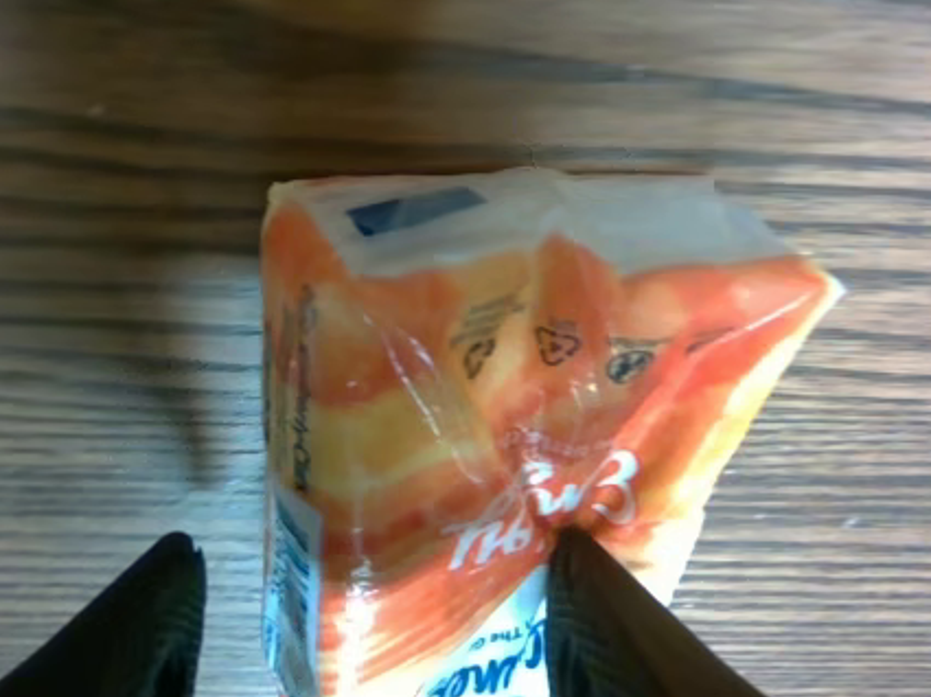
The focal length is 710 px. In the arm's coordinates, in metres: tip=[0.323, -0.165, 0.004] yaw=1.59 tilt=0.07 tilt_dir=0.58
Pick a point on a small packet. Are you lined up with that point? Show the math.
Small packet: pixel (542, 325)
Spot straight below the gripper: (358, 572)
Gap right in the image ~ 0.019 m
Gap up in the image ~ 0.040 m
Image right, in the arm's axes = (cos(yaw), sin(yaw)) = (cos(1.59), sin(1.59)) = (-0.019, 1.000)
Image up, in the arm's axes = (-sin(yaw), cos(yaw)) = (-1.000, -0.019)
Move = gap right * image right + gap up * image up = 0.019 * (-0.019, 1.000) + 0.040 * (-1.000, -0.019) = (-0.040, 0.018) m
Goal = tip + move = (0.323, -0.165) + (-0.040, 0.018) = (0.283, -0.147) m
Length of the move = sqrt((-0.040)**2 + 0.018**2) = 0.044 m
Lined up (within 0.02 m)? 0.044 >= 0.02, so no
